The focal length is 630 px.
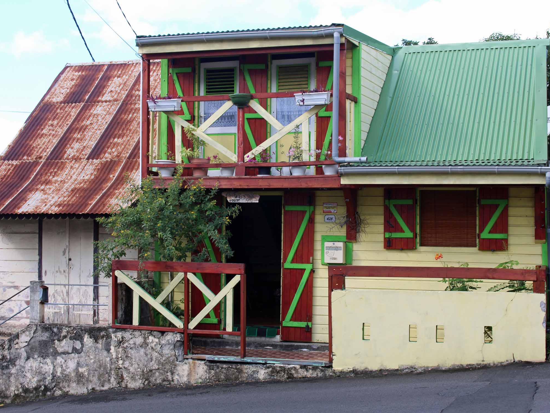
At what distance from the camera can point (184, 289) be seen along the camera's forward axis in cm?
934

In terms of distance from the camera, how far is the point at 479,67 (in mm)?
11378

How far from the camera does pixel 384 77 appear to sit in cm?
1140

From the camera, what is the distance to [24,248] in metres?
11.9

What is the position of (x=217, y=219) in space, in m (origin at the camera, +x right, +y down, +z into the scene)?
(-0.89, 0.21, 9.76)

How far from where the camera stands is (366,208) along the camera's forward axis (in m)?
10.2

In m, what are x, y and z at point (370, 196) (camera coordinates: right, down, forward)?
(1.54, -0.17, 10.21)

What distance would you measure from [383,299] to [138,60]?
8.89 metres

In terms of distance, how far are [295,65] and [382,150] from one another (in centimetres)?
209

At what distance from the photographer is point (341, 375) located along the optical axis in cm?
861

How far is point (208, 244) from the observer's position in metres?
10.6

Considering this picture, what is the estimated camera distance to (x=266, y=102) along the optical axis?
10665mm

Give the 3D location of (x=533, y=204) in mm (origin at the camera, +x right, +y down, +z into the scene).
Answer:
(3921, -31, 9525)

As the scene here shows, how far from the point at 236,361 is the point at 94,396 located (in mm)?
2266

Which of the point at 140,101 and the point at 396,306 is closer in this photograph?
the point at 396,306

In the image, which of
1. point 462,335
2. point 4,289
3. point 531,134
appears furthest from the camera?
point 4,289

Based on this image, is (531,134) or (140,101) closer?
(531,134)

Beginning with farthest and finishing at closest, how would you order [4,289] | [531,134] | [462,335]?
[4,289], [531,134], [462,335]

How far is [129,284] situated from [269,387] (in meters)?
2.74

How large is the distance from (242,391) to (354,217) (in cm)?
332

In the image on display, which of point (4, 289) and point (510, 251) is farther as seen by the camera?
point (4, 289)

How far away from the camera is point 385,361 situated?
849cm

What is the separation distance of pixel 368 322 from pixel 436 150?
3.11 meters
